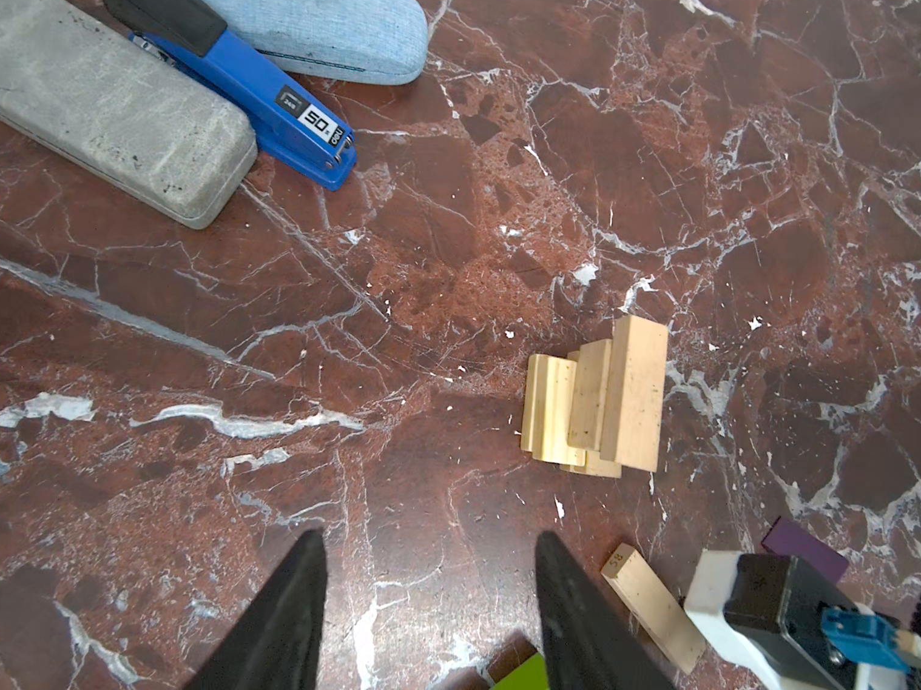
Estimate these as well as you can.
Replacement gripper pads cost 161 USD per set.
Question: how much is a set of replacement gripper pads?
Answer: 161 USD

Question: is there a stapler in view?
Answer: Yes, there's a stapler in view.

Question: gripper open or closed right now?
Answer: Open

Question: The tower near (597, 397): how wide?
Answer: 3 inches

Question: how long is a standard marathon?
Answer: A standard marathon is 42.195 km long.

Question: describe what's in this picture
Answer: A gripper is over a reddish-brown marble surface with stacked wooden blocks, a blue stapler, grey and light blue cases, and a few other items near the bottom right.

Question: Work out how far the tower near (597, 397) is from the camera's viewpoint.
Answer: 9 inches

